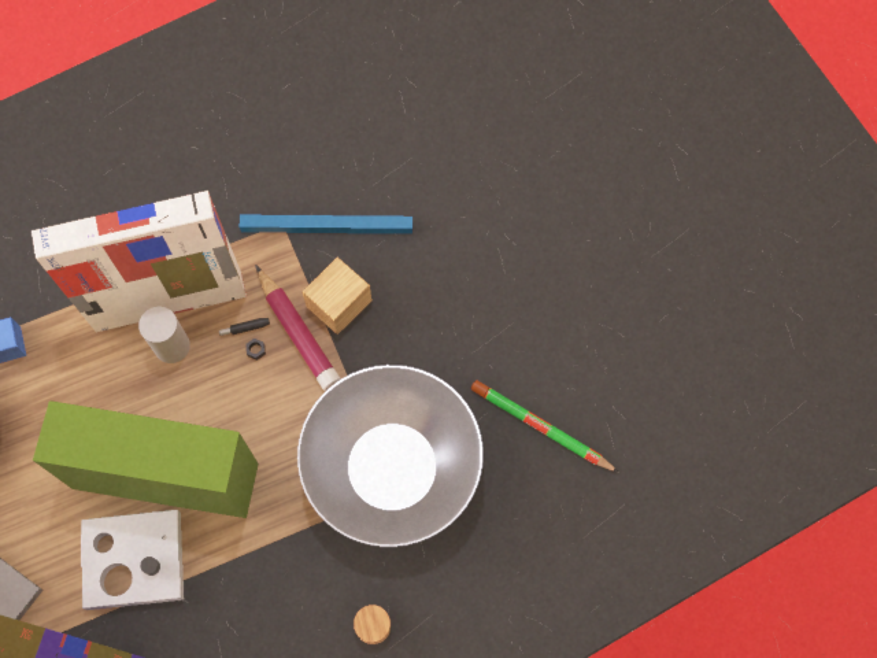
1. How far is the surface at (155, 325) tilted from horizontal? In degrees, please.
approx. 0 degrees
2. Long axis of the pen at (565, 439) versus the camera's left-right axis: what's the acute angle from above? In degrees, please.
approx. 32 degrees
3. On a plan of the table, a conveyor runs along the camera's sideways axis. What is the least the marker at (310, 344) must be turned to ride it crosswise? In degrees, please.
approx. 33 degrees
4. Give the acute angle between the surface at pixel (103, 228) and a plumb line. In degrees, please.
approx. 90 degrees
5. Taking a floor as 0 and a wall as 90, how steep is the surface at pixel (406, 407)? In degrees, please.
approx. 43 degrees
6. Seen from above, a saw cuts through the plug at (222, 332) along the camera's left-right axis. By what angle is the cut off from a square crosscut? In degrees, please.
approx. 75 degrees
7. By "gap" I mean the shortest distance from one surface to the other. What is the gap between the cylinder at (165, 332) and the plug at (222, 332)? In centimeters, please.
approx. 2.8 cm
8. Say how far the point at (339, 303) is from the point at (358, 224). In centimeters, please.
approx. 9.4 cm
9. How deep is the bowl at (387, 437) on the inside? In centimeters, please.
approx. 4.8 cm
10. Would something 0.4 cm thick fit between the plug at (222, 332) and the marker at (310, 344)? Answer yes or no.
yes
